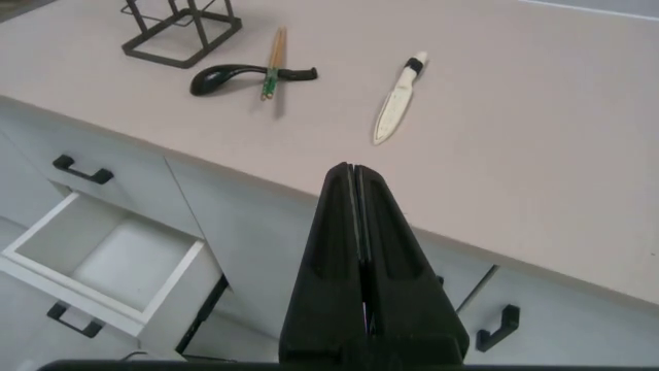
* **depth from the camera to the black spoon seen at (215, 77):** 43.8 cm
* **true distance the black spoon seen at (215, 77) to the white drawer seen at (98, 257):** 53.3 cm
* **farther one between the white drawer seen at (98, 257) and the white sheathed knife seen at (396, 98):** the white drawer
